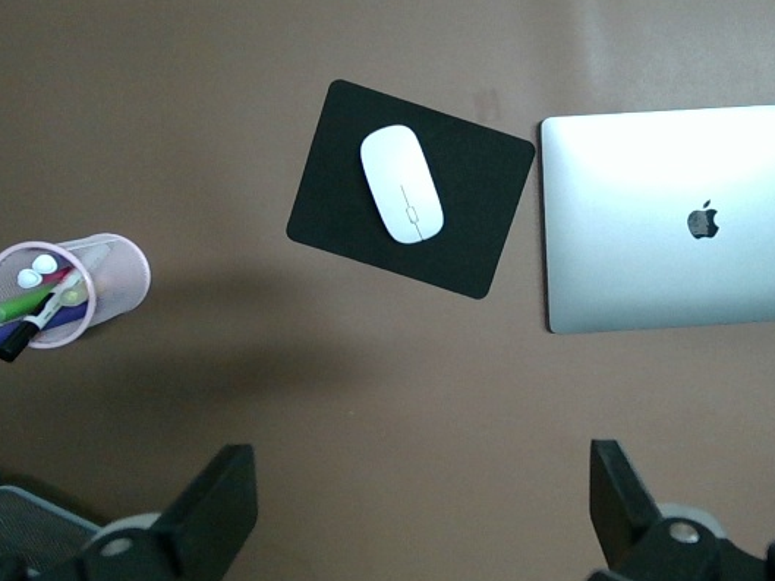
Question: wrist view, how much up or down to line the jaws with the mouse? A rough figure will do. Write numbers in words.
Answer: nine centimetres up

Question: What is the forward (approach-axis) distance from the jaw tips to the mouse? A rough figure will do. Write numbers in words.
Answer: thirty-seven centimetres

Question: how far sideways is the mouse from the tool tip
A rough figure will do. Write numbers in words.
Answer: five centimetres to the left

